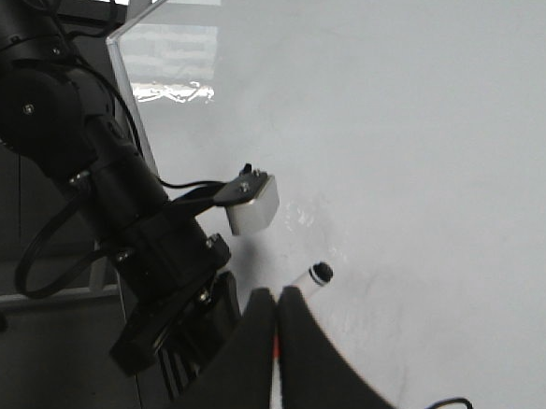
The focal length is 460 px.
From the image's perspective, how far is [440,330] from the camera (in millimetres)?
317

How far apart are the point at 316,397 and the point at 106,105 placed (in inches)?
10.65

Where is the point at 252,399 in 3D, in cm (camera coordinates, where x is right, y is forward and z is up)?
(-0.3, 6.7, -2.8)

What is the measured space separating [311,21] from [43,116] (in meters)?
0.36

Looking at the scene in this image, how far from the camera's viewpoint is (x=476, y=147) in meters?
0.36

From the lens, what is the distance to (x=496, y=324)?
0.30 metres

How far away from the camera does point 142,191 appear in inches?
11.36

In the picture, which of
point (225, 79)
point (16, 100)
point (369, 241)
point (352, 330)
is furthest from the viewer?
point (225, 79)

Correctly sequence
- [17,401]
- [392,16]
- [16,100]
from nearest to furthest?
[16,100] → [392,16] → [17,401]

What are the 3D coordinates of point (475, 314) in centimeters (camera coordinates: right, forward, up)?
(13.7, 31.1, -7.4)

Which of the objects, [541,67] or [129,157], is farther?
[541,67]

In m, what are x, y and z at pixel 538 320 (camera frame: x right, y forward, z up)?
(0.169, 0.292, -0.074)

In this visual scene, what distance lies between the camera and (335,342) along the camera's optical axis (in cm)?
35.0

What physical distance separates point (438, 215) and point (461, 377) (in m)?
0.12

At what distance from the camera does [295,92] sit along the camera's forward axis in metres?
0.49

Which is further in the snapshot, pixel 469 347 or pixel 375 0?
pixel 375 0

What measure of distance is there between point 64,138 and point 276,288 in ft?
0.69

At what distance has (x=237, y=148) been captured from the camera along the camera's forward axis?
50.1 centimetres

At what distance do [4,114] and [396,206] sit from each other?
284 mm

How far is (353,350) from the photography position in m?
0.34

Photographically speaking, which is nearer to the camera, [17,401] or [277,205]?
[277,205]

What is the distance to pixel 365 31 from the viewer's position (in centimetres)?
48.2

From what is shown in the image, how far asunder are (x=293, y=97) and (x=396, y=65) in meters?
0.11
